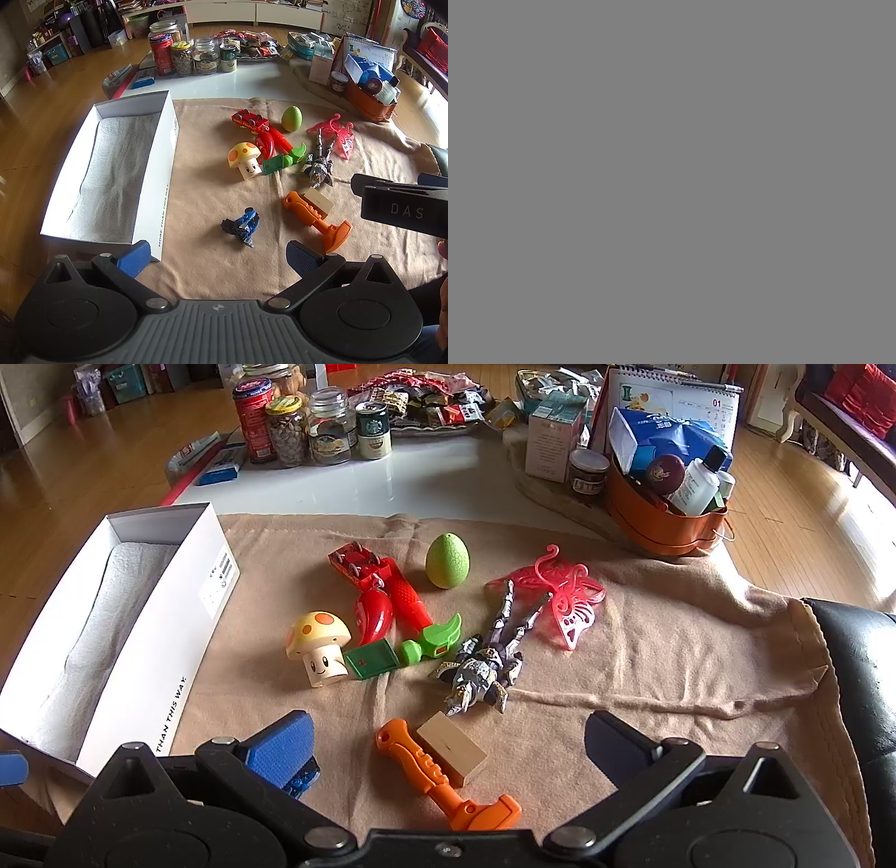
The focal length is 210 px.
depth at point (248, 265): 13.3 in
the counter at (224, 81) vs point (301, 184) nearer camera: point (301, 184)
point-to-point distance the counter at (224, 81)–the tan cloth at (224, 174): 14.6 in
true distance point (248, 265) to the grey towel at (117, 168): 12.9 in
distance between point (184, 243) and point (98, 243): 6.2 in
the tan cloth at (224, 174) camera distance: 16.9 in
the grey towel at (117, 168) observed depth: 16.1 in
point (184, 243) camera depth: 14.3 in
